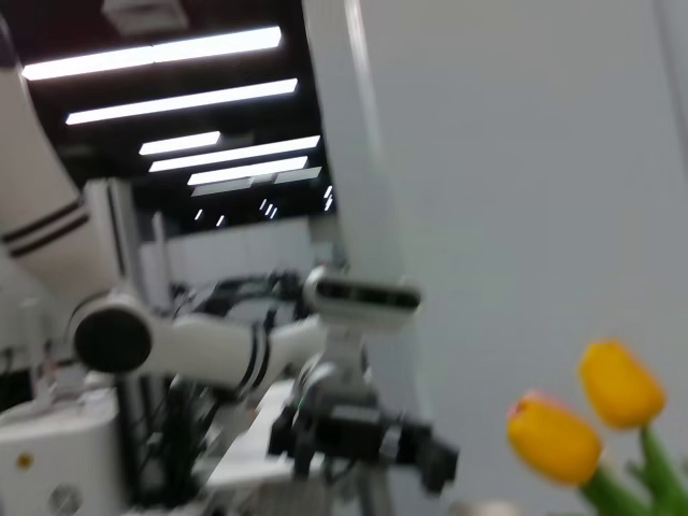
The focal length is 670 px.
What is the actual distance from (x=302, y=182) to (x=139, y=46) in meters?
1.965

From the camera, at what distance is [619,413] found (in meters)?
0.348

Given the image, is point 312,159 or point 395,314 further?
point 312,159

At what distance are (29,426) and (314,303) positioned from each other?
32.33 inches

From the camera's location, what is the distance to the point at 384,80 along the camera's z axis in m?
0.853

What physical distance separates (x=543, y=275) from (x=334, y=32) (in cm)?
71.6

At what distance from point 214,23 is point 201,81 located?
0.722 metres

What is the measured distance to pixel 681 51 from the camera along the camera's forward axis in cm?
86.3

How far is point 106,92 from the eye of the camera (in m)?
5.560

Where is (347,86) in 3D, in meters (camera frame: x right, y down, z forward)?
(0.041, -0.321, 1.296)

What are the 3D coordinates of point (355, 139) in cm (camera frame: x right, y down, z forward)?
(5.5, -21.8, 128.7)

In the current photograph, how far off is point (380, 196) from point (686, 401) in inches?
18.56

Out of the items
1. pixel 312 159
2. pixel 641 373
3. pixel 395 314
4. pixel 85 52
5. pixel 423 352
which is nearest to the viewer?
pixel 641 373

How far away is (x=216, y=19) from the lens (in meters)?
5.030

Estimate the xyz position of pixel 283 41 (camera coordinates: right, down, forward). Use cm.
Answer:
(-35.0, -170.8, 543.2)

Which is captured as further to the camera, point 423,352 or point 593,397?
point 423,352

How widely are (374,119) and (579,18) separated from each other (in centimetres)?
29.5

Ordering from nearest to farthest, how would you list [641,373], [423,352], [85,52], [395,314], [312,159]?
[641,373], [395,314], [423,352], [85,52], [312,159]

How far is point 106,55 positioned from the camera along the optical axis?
5051 mm

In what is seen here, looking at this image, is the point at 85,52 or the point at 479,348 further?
the point at 85,52

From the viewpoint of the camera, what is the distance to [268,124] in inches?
232.95

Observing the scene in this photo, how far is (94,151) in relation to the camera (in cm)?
593.0

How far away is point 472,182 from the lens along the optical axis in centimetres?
84.9
